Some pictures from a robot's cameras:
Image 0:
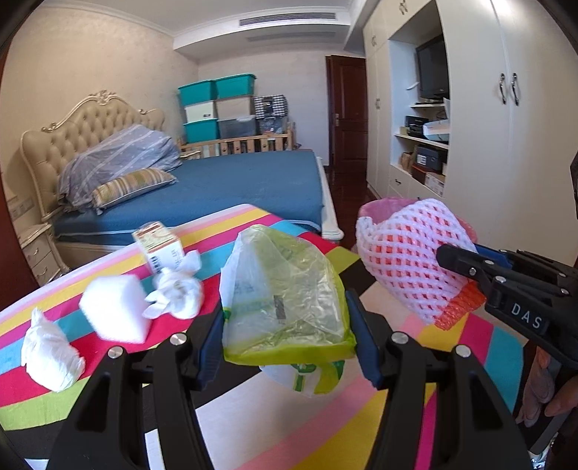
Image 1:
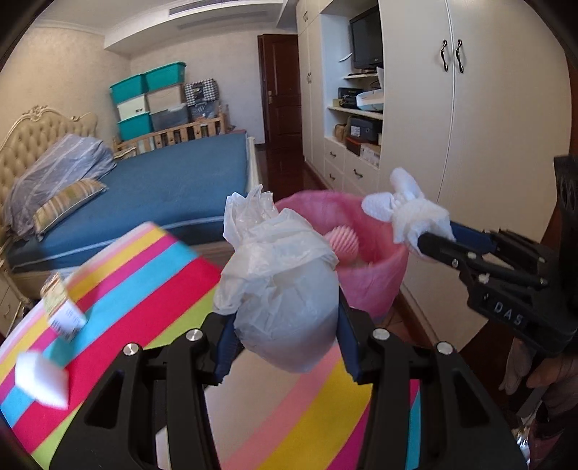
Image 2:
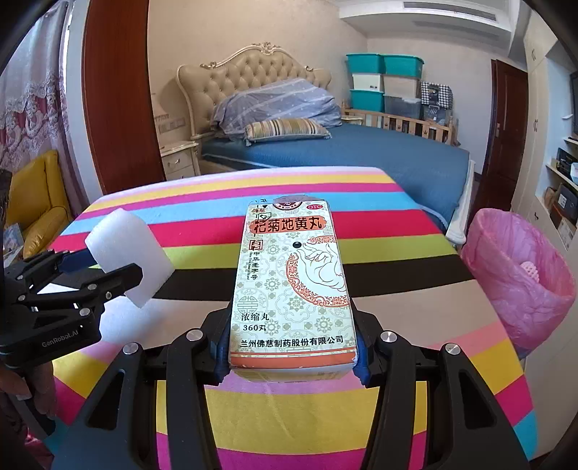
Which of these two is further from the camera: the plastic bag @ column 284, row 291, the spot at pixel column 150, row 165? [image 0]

spot at pixel column 150, row 165

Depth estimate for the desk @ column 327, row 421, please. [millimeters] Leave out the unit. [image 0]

129

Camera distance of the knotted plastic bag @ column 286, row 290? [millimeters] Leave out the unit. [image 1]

85

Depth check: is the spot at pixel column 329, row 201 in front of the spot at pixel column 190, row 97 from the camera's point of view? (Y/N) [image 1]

Y

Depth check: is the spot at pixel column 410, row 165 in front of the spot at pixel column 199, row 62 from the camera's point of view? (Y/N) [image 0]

Y

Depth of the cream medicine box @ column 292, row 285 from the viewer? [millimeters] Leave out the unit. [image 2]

98

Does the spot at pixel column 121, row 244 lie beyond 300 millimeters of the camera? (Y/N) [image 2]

N

